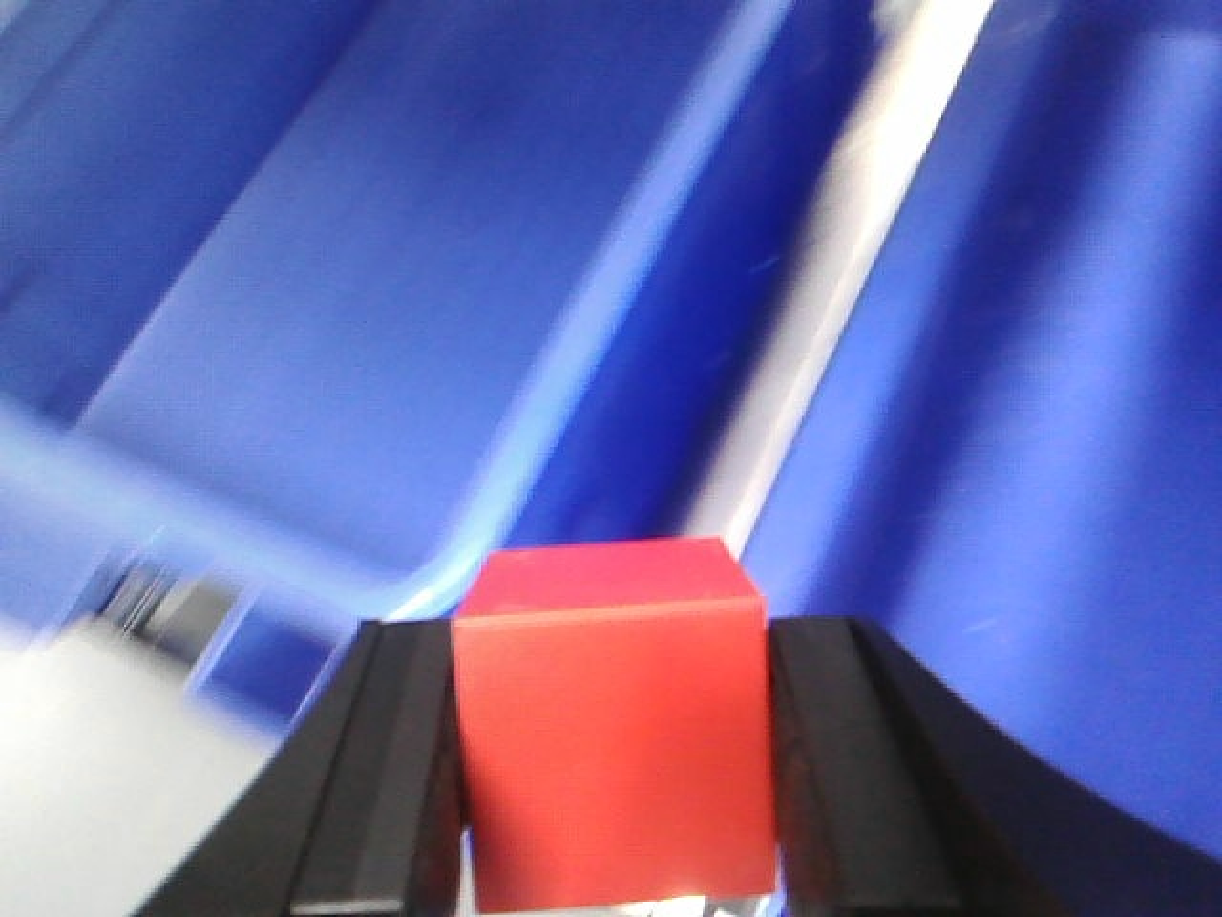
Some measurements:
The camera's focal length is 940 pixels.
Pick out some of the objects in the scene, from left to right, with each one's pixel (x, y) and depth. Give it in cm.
- blue plastic bin: [319, 310]; 48.6 cm
- blue plastic bin: [1007, 459]; 40.4 cm

